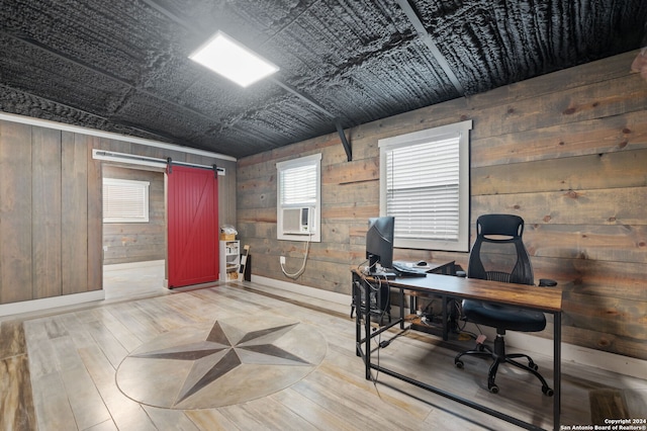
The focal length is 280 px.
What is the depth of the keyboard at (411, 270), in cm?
223.0
